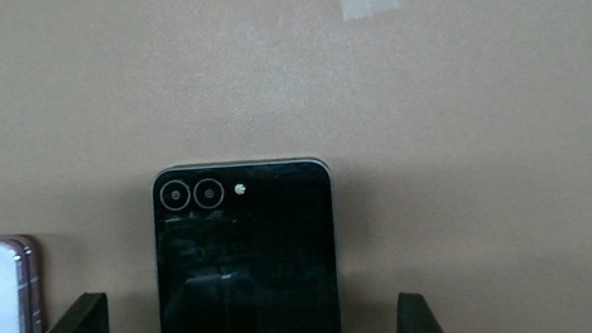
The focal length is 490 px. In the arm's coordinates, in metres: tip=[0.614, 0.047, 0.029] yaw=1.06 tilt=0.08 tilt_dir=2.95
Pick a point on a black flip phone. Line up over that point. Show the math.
Black flip phone: pixel (242, 228)
Where the gripper would land: (257, 287)
Error right in the picture ≈ -0.006 m
Error up in the picture ≈ 0.022 m
Picture right, in the arm's axes = (cos(yaw), sin(yaw)) = (cos(1.06), sin(1.06)) = (0.489, 0.872)
Picture up, in the arm's axes = (-sin(yaw), cos(yaw)) = (-0.872, 0.489)
Move = error right × picture right + error up × picture up = -0.006 × (0.489, 0.872) + 0.022 × (-0.872, 0.489) = (-0.022, 0.006) m
Target = tip + move = (0.614, 0.047) + (-0.022, 0.006) = (0.592, 0.053) m
Length of the move = √((-0.022)² + 0.006²) = 0.023 m
Lined up to begin with (within 0.02 m)? 0.023 ≥ 0.02, so no
